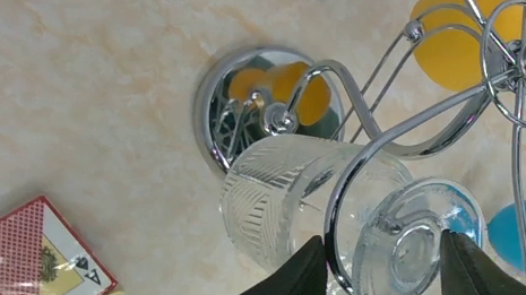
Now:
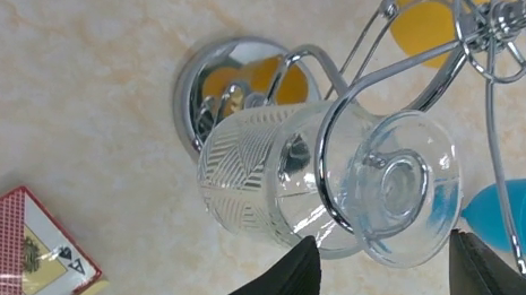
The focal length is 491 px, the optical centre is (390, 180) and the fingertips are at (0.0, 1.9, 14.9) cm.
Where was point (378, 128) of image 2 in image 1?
[396, 192]
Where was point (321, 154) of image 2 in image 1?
[334, 211]
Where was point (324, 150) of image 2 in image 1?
[337, 208]
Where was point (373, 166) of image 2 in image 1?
[387, 232]
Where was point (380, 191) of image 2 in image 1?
[391, 256]
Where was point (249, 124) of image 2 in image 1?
[272, 155]
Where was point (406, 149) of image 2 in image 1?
[425, 211]
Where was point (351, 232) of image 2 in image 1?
out of view
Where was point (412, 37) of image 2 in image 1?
[437, 62]
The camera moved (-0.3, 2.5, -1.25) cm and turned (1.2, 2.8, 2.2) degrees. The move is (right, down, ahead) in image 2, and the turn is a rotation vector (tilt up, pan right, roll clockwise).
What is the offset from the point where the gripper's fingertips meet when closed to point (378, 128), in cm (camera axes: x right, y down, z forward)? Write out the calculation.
In image 1: (396, 192)
Lens distortion: small
With the camera's turn undone = (396, 192) rotated by (-1.2, -2.8, -2.2) degrees = (373, 203)
Disparity in y = 203 - 128 = 75 px
Pixels from centre = 203 - 180 = 23 px
Depth = (focal length * move down - pixels from centre * move ahead) / disparity = (491 * 2.5 - 23 * (-1.25)) / 75 = (1227.5 - (-28.75)) / 75 = 1256.25 / 75 = 16.8 cm
Right of the camera = (x - centre x) * depth / focal length = (378 - 390) * 16.8 / 491 = -0.4 cm
Down from the camera = (y - centre y) * depth / focal length = (128 - 180) * 16.8 / 491 = -1.8 cm
From the fingertips = (right, down, depth) - fingertips = (-0.4, -1.8, 16.8) - (0.0, 1.9, 14.9) = (-0.4, -3.7, 1.9) cm
Would closing now pinch that exact spot? no
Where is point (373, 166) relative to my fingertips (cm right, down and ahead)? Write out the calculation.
In image 1: (387, 232)
Lens distortion: small
With the camera's turn undone = (387, 232) rotated by (-1.2, -2.8, -2.2) degrees = (365, 243)
Disparity in y = 243 - 166 = 77 px
Pixels from centre = 243 - 180 = 63 px
Depth = (focal length * move down - pixels from centre * move ahead) / disparity = (491 * 2.5 - 63 * (-1.25)) / 77 = (1227.5 - (-78.75)) / 77 = 1306.25 / 77 = 17.0 cm
Right of the camera = (x - centre x) * depth / focal length = (373 - 390) * 17.0 / 491 = -0.6 cm
Down from the camera = (y - centre y) * depth / focal length = (166 - 180) * 17.0 / 491 = -0.5 cm
From the fingertips = (right, down, depth) - fingertips = (-0.6, -0.5, 17.0) - (0.0, 1.9, 14.9) = (-0.6, -2.4, 2.1) cm
Would closing now pinch that exact spot? no
